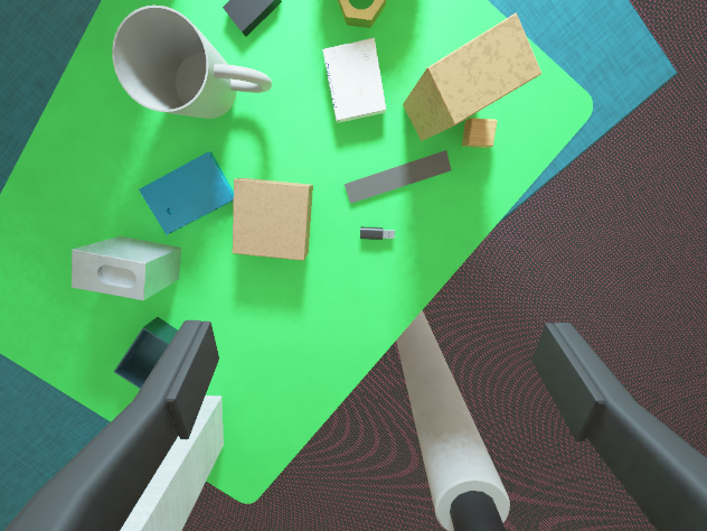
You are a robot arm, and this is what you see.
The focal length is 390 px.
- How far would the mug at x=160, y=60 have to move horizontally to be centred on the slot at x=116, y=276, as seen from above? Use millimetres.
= 185
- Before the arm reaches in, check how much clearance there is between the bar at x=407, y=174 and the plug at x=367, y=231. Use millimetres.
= 25
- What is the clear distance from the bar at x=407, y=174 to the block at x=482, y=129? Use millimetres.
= 16
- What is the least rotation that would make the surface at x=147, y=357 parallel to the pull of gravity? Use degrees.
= 90
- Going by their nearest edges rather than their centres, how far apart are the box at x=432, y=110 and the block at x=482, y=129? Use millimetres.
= 5
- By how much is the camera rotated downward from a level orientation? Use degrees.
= 76
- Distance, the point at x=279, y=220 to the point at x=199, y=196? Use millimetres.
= 91
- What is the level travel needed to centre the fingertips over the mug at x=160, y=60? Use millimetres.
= 201
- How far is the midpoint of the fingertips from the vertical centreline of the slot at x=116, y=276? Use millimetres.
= 226
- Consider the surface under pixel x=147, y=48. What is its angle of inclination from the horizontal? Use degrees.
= 86
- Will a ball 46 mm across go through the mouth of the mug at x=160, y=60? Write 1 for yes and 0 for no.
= 1
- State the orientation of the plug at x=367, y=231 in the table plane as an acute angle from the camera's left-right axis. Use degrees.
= 3
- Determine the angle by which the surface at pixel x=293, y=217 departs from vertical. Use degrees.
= 90
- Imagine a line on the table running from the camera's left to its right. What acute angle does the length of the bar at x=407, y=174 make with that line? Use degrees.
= 18
